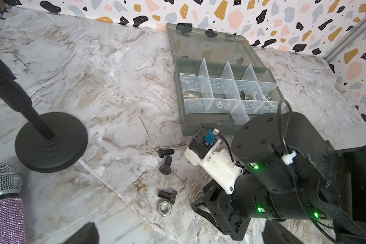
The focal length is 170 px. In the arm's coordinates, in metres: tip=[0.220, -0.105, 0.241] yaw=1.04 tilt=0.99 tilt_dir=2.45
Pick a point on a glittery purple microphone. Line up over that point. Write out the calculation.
Glittery purple microphone: pixel (3, 212)
Going straight down, the gripper lands at: (149, 232)
Gap right in the picture ≈ -0.205 m
Gap up in the picture ≈ 0.023 m
Picture right, in the arm's axes = (cos(yaw), sin(yaw)) = (cos(1.04), sin(1.04)) = (0.506, 0.862)
Picture up, in the arm's axes = (-sin(yaw), cos(yaw)) = (-0.862, 0.506)
Move = gap right * picture right + gap up * picture up = -0.205 * (0.506, 0.862) + 0.023 * (-0.862, 0.506) = (-0.124, -0.165) m
Target = tip + move = (0.220, -0.105) + (-0.124, -0.165) = (0.096, -0.270) m
Distance to move = sqrt((-0.124)^2 + (-0.165)^2) = 0.206 m
Already lined up (within 0.02 m)? 0.206 >= 0.02, so no
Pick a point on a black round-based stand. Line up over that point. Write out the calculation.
Black round-based stand: pixel (51, 142)
Going straight down, the gripper lands at: (149, 232)
Gap right in the picture ≈ -0.189 m
Gap up in the picture ≈ 0.134 m
Picture right, in the arm's axes = (cos(yaw), sin(yaw)) = (cos(1.04), sin(1.04)) = (0.506, 0.862)
Picture up, in the arm's axes = (-sin(yaw), cos(yaw)) = (-0.862, 0.506)
Move = gap right * picture right + gap up * picture up = -0.189 * (0.506, 0.862) + 0.134 * (-0.862, 0.506) = (-0.211, -0.095) m
Target = tip + move = (0.220, -0.105) + (-0.211, -0.095) = (0.009, -0.200) m
Distance to move = sqrt((-0.211)^2 + (-0.095)^2) = 0.231 m
Already lined up (within 0.02 m)? 0.231 >= 0.02, so no
